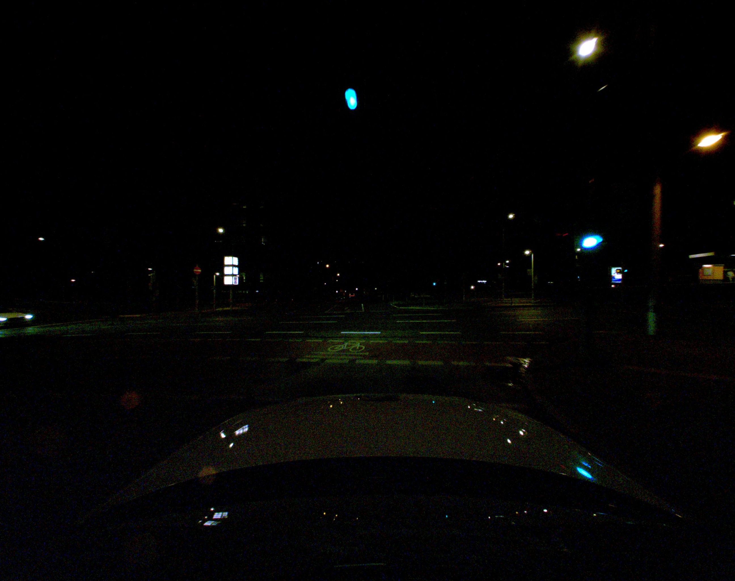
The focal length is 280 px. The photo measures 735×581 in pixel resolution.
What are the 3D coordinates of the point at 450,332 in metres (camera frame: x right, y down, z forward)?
(2.89, 1.60, 10.22)

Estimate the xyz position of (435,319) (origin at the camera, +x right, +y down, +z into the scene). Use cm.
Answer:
(322, 157, 1406)

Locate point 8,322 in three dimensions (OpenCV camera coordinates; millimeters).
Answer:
(-23108, 2131, 17462)

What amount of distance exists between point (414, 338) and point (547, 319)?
8367mm

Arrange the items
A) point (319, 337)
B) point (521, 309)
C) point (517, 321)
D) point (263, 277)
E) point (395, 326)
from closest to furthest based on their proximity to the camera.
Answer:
point (319, 337)
point (395, 326)
point (517, 321)
point (521, 309)
point (263, 277)

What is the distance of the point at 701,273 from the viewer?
29.1 metres

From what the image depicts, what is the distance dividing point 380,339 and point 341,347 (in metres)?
1.83

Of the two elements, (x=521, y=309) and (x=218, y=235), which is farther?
(x=218, y=235)

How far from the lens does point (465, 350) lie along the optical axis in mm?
7172

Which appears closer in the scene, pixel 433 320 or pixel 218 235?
pixel 433 320

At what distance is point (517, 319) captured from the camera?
13596 mm

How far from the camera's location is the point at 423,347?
7.53 m

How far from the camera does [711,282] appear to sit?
27.1 m

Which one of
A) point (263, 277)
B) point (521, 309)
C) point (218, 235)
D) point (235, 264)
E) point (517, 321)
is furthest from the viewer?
point (263, 277)

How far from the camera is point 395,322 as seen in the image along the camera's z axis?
13.3 metres

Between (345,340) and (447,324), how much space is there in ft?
18.6

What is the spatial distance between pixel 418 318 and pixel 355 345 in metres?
7.84

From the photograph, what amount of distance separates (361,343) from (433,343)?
2106mm

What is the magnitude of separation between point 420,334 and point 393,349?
278 centimetres

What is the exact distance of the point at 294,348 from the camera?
295 inches

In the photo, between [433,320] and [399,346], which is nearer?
[399,346]

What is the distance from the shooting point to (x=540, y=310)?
17047 millimetres

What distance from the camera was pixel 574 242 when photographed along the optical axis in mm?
5811
